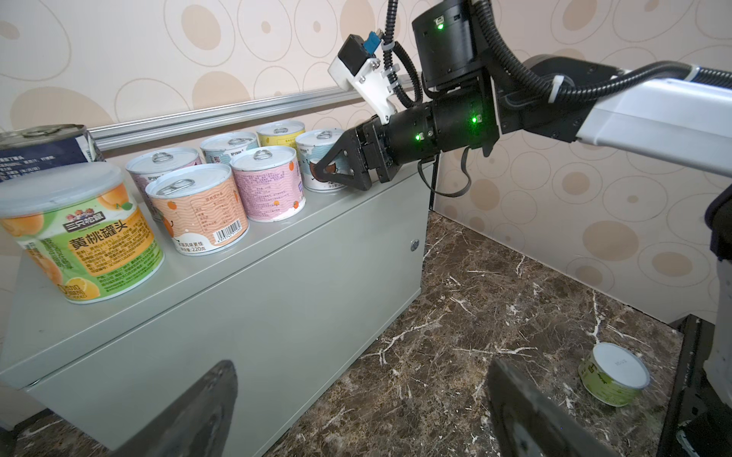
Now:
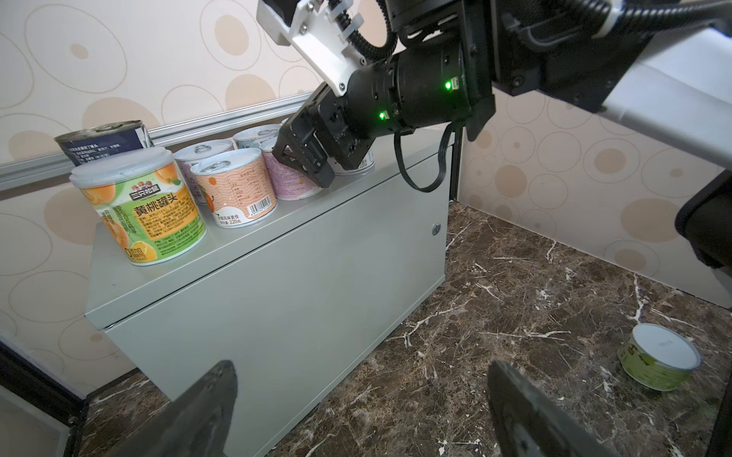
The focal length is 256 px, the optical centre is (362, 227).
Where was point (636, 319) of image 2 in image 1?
[594, 335]
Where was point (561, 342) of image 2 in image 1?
[528, 358]
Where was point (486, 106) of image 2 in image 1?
moved
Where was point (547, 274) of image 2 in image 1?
[516, 289]
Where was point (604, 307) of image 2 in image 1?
[567, 323]
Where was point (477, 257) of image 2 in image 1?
[452, 270]
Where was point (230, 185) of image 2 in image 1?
[193, 210]
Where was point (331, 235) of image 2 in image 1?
[307, 258]
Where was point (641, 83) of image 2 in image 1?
moved
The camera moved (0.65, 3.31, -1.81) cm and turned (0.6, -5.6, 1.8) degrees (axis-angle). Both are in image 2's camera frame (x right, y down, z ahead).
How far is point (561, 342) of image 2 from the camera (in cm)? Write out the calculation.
In image 1: (528, 358)
Lens distortion: small, but non-square pixels can throw off triangulation
Depth ≈ 49.6 cm
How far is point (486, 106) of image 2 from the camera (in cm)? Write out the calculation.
In image 1: it moved, so can't triangulate
Depth ≈ 18.7 cm
